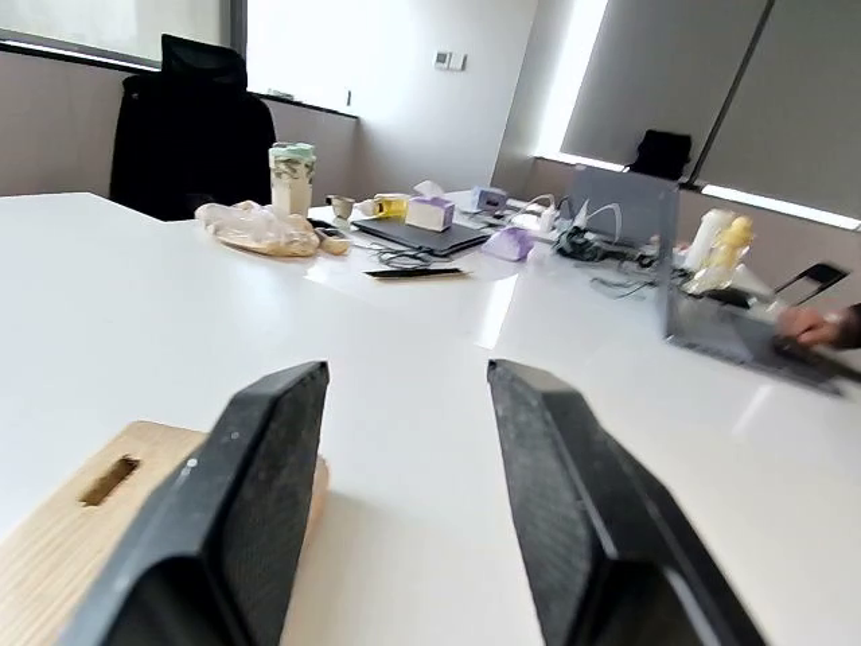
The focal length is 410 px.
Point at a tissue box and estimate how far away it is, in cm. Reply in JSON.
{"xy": [432, 214], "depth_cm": 87.3}
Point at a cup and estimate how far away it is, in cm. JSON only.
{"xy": [342, 205], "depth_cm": 85.2}
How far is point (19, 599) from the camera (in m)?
0.143
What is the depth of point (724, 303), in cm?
75.7
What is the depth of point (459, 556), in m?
0.239
